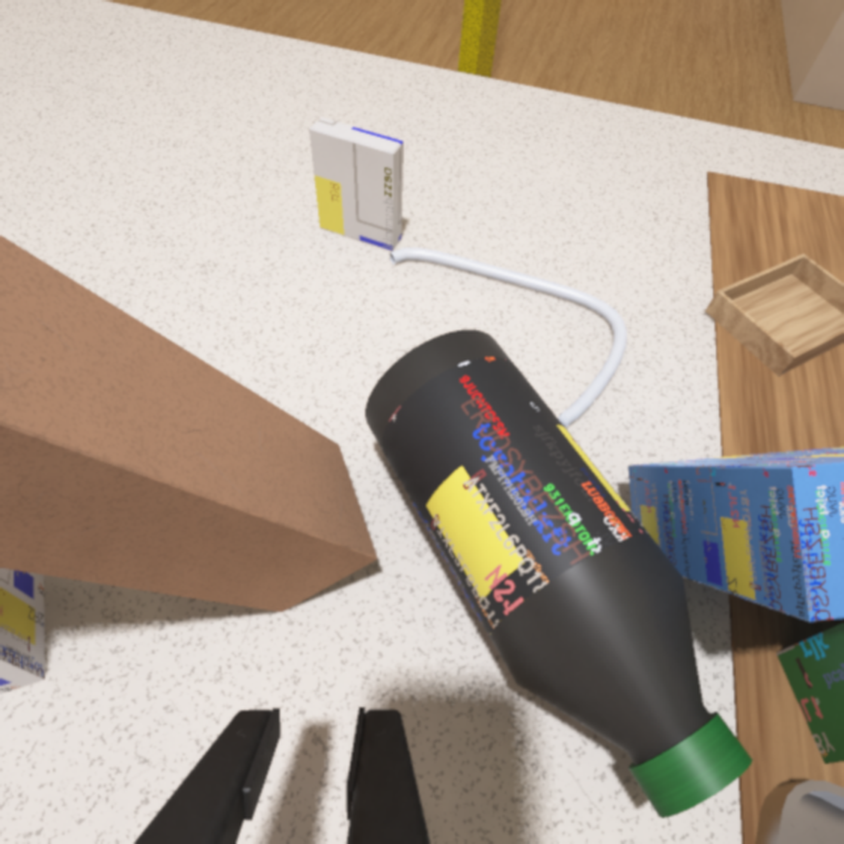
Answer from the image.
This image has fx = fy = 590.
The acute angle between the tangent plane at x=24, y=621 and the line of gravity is 0 deg.
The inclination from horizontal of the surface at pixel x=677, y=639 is 38 deg.
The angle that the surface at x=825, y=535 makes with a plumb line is 59 deg.
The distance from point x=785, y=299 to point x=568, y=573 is 24.2 cm.
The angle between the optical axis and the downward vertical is 35 deg.
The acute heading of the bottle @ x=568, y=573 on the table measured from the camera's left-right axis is 62 deg.
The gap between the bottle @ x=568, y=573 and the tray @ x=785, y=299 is 13.6 cm.
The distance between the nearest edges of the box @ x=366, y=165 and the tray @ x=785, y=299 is 16.9 cm.
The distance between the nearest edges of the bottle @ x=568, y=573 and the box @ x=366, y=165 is 11.4 cm.
